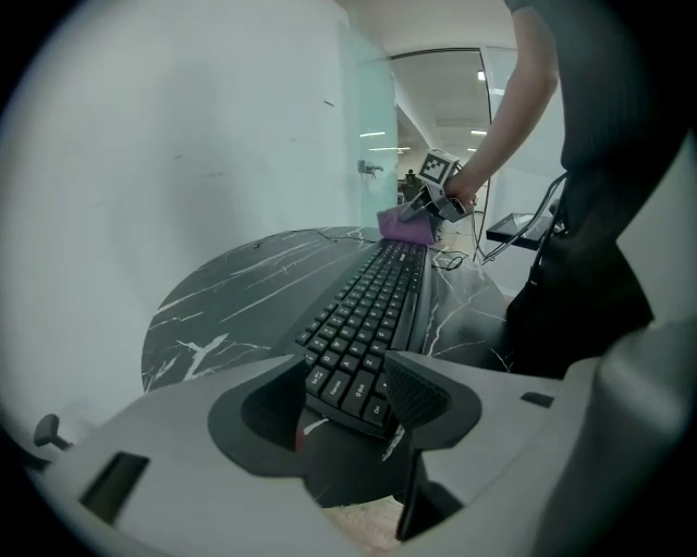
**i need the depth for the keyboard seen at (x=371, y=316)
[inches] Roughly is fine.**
I'd estimate 8in.

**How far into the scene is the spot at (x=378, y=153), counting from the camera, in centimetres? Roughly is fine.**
Looks like 91cm.

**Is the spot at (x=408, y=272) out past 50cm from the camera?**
no

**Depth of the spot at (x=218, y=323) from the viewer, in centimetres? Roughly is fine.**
Its depth is about 22cm.

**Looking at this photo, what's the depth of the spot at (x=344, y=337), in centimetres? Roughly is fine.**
Close to 18cm.

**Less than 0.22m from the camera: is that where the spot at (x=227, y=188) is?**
no

